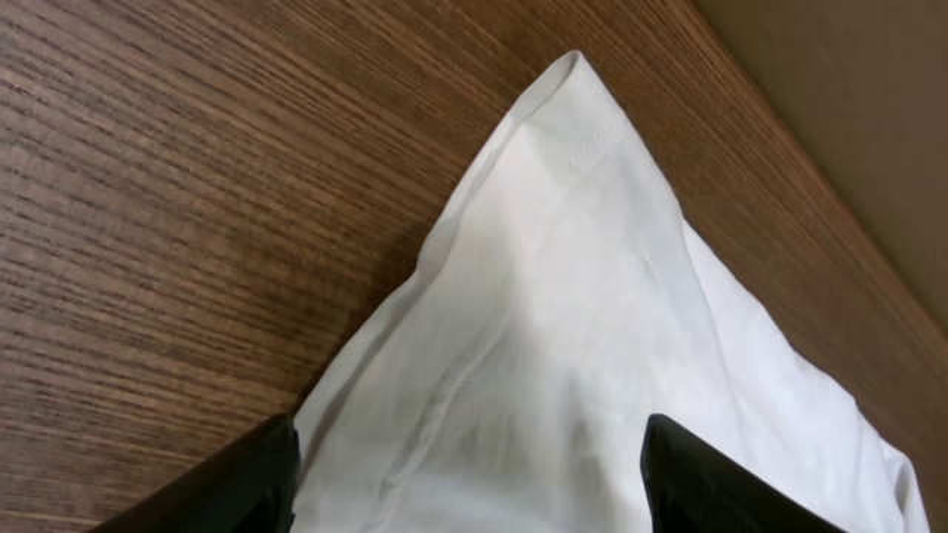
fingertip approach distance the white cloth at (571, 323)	2 in
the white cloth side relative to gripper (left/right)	right
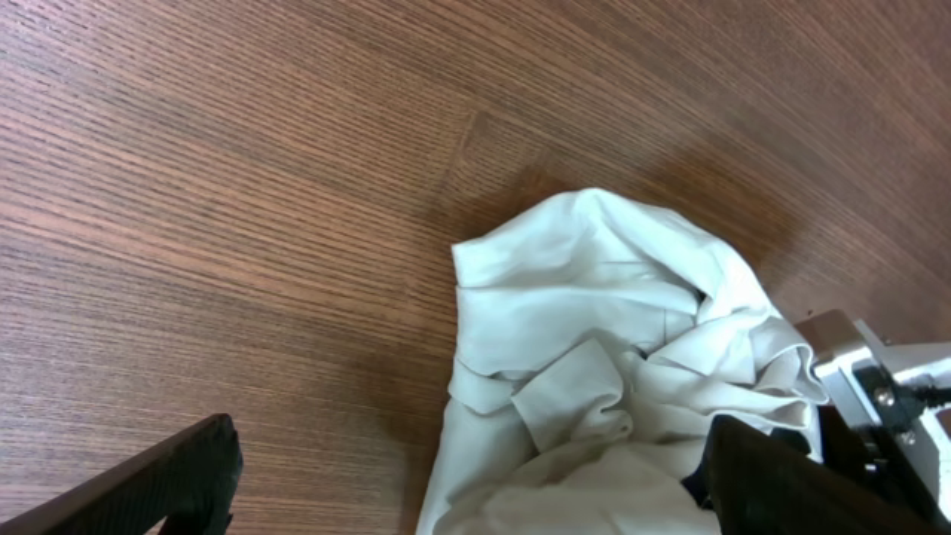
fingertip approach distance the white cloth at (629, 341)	4 in
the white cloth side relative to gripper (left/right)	right
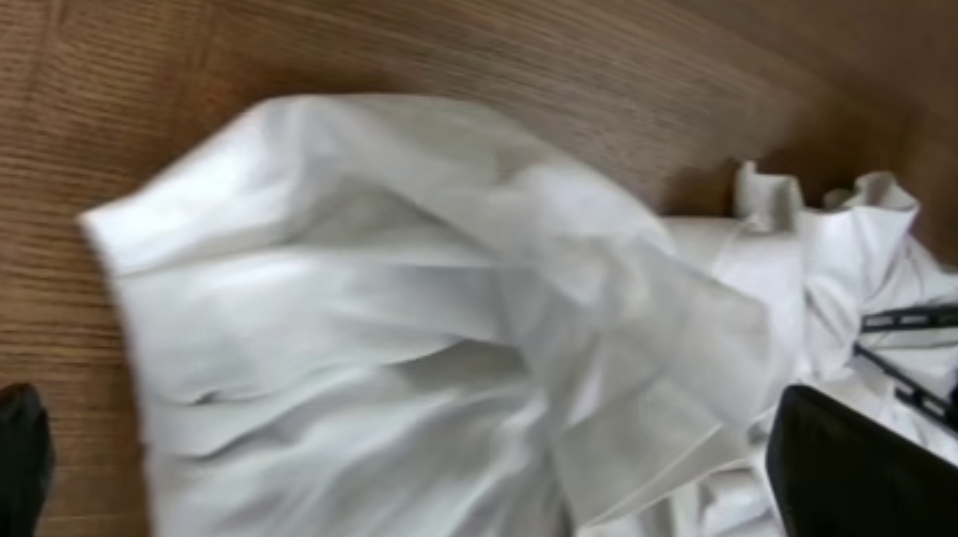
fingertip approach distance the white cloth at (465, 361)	5 in
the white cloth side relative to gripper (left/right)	right
